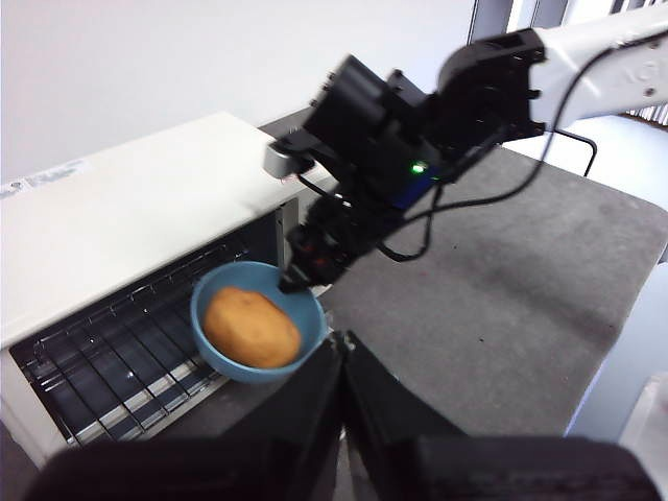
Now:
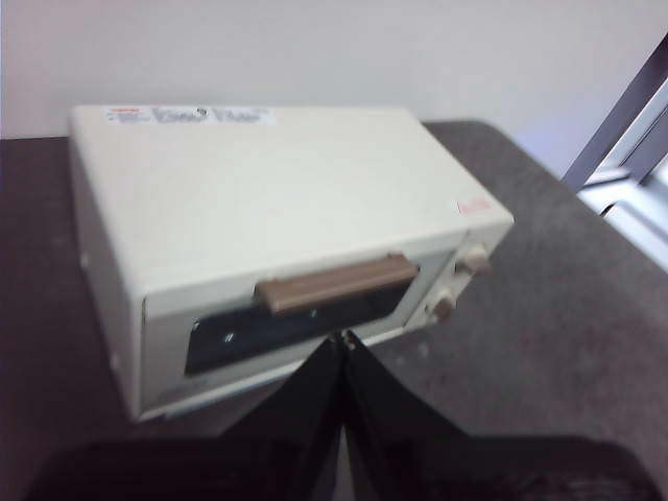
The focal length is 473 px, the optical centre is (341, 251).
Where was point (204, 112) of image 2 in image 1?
[18, 184]
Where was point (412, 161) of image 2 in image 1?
[234, 154]
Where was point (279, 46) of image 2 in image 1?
[106, 97]
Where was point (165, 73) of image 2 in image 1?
[5, 163]
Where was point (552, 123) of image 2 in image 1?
[415, 70]
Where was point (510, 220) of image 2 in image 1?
[334, 173]
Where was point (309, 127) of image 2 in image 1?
[127, 161]
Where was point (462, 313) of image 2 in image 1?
[359, 269]
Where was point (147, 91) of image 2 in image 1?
out of view
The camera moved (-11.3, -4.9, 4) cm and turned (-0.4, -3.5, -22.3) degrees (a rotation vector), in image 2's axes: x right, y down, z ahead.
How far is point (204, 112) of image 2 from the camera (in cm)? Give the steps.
Same point in image 1: (18, 184)
Lens distortion: small
Corrected for the turn = (18, 184) rotated by (0.4, 3.5, 22.3) degrees = (105, 75)
Parallax in x = 105 - 204 = -99 px
Pixels from centre = 105 - 341 = -236 px
Depth = (focal length * move right - pixels from centre * move ahead) / parallax = (473 * (-11.3) - (-236) * 4) / (-99) = (-5344.9 - (-944)) / (-99) = -4400.9 / (-99) = 44.5 cm
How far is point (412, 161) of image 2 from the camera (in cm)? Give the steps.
Same point in image 1: (234, 154)
Lens distortion: small
Corrected for the turn = (234, 154) rotated by (0.4, 3.5, 22.3) degrees = (308, 124)
Parallax in x = 308 - 412 = -104 px
Pixels from centre = 308 - 341 = -33 px
Depth = (focal length * move right - pixels from centre * move ahead) / parallax = (473 * (-11.3) - (-33) * 4) / (-104) = (-5344.9 - (-132)) / (-104) = -5212.9 / (-104) = 50.1 cm
